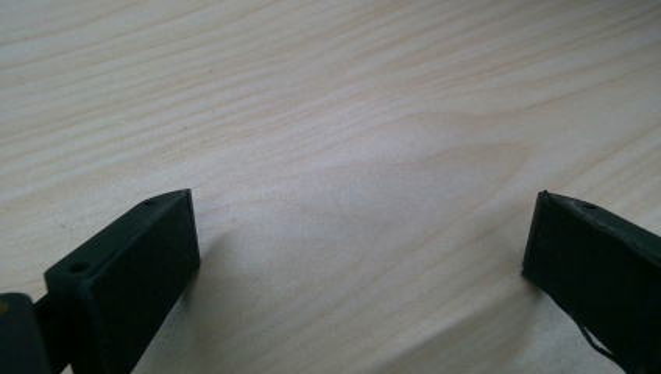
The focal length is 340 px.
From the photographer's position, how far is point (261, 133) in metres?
0.118

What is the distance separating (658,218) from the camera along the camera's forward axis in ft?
0.333

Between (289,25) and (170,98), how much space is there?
0.057m

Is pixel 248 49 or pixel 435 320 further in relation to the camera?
pixel 248 49

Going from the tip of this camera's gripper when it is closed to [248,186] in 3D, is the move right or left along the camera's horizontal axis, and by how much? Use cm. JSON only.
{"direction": "left", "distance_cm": 3.6}

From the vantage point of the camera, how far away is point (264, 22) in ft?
0.469

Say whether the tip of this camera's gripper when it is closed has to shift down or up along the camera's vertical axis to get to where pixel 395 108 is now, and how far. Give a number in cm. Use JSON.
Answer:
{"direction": "up", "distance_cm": 3.5}

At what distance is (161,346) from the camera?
0.088 m

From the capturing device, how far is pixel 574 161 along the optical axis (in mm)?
111

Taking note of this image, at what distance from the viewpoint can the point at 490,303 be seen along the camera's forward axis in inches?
3.61

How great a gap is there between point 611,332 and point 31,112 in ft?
0.593

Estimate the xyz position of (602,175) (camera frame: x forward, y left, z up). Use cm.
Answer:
(10.8, -8.9, 0.4)

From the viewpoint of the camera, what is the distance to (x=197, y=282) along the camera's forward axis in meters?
0.095

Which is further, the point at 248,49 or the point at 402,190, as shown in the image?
the point at 248,49

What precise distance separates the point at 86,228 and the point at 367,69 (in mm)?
110

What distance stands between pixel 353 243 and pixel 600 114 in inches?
3.97

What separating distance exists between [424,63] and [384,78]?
0.018 meters

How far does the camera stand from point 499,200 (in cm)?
10.5

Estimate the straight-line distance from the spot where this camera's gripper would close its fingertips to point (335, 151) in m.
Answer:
0.020

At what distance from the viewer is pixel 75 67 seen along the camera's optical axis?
133 mm

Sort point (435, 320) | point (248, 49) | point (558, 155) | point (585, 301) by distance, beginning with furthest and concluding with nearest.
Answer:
point (248, 49) → point (558, 155) → point (435, 320) → point (585, 301)

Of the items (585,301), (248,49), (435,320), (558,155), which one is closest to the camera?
(585,301)

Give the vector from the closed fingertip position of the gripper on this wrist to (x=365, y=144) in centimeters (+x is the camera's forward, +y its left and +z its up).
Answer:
(0.3, -0.2, 2.1)

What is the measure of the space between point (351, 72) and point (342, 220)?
0.060 meters

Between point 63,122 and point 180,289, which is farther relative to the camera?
point 63,122

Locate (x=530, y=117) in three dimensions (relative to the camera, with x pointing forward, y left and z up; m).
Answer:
(0.119, -0.071, 0.024)

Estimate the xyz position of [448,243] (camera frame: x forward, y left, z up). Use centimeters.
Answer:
(9.9, -3.5, -1.7)
